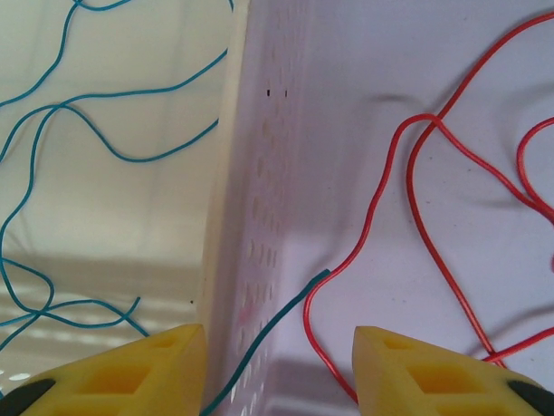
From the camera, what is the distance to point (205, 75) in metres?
0.211

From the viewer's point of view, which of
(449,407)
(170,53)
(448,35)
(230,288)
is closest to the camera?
(449,407)

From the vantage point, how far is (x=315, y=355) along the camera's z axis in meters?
0.174

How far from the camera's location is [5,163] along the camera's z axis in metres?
0.219

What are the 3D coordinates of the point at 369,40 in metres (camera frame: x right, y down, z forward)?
(0.052, -0.093, 0.200)

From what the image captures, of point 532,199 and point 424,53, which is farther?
point 424,53

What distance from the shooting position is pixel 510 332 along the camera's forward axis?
0.540 feet

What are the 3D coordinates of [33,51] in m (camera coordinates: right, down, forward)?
(-0.160, -0.103, 0.232)

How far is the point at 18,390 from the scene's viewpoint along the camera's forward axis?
0.062 m

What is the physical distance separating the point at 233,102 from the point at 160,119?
10.8 centimetres

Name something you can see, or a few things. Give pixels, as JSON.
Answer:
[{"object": "red cable", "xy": [306, 314]}, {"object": "blue cable", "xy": [261, 336]}]

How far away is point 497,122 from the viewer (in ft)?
0.599

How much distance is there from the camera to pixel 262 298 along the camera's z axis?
152 millimetres

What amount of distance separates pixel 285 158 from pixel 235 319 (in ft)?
0.298

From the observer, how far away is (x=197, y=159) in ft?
0.661

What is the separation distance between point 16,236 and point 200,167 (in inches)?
4.68

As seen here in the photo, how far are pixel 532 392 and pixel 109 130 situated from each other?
22.4 cm

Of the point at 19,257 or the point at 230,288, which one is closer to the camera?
the point at 230,288
